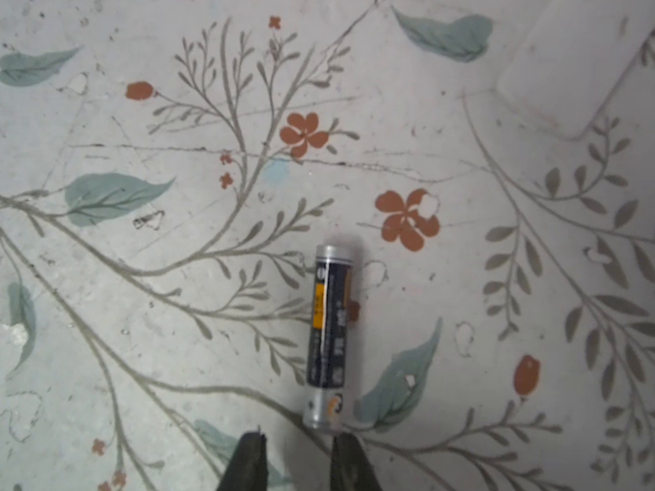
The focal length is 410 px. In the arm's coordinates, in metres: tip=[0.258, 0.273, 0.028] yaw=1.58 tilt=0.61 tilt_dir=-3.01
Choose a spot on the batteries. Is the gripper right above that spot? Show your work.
Batteries: pixel (329, 336)
Where the gripper would land: (299, 436)
Offset right in the picture ≈ 0.008 m
Offset up in the picture ≈ 0.025 m
Picture right, in the arm's axes = (cos(yaw), sin(yaw)) = (cos(1.58), sin(1.58)) = (-0.009, 1.000)
Picture up, in the arm's axes = (-sin(yaw), cos(yaw)) = (-1.000, -0.009)
Move = offset right · picture right + offset up · picture up = 0.008 · (-0.009, 1.000) + 0.025 · (-1.000, -0.009) = (-0.025, 0.008) m
Target = tip + move = (0.258, 0.273) + (-0.025, 0.008) = (0.233, 0.281) m
Length of the move = √((-0.025)² + 0.008²) = 0.026 m
Lined up (within 0.02 m)? 0.026 ≥ 0.02, so no
